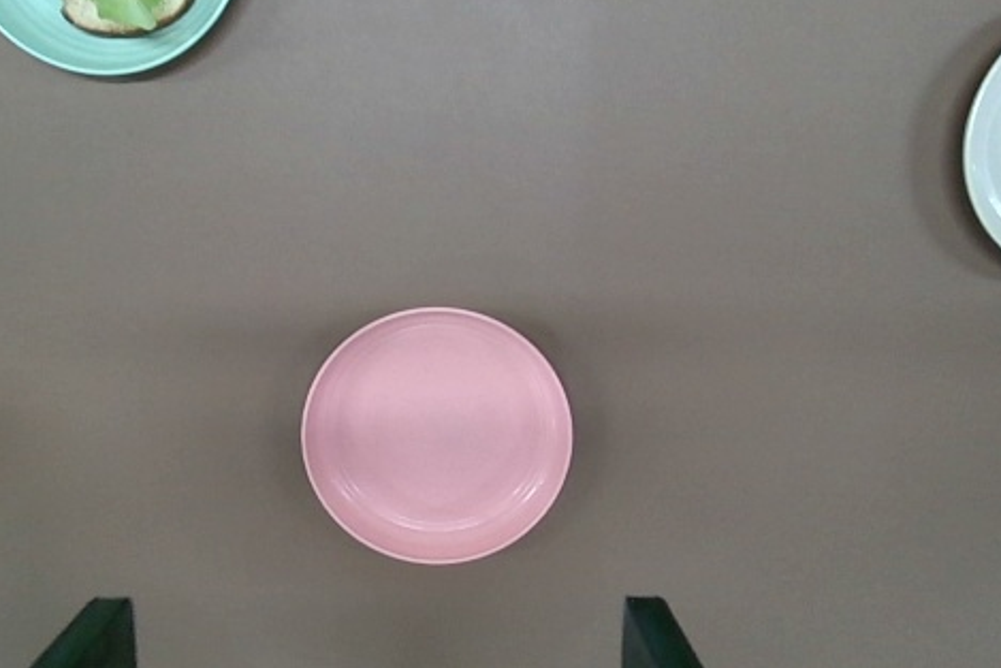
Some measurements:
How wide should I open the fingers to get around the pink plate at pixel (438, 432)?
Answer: Approximately 7.7 in
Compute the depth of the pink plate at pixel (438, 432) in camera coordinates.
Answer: Approximately 24.6 in
